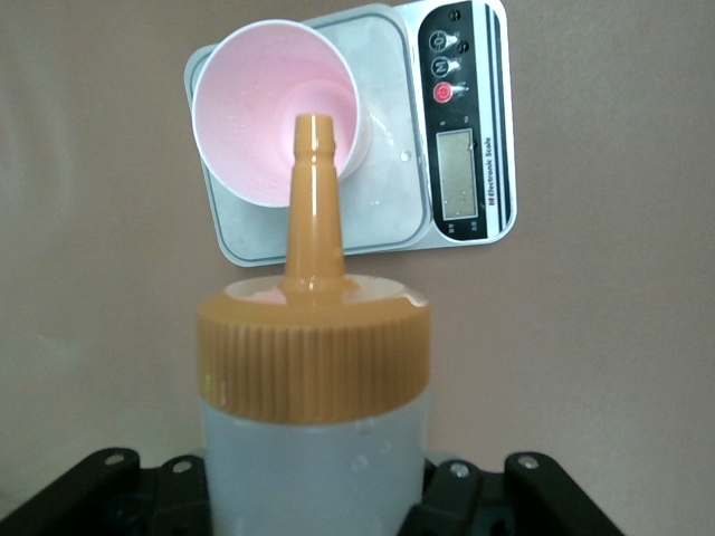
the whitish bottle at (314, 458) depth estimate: 7.4 centimeters.
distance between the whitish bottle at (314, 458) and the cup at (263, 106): 20.3 centimeters.
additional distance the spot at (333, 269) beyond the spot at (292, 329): 2.5 centimeters.
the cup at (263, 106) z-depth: 23.2 centimeters.
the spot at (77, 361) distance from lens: 39.6 centimeters.
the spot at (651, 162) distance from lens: 26.4 centimeters.
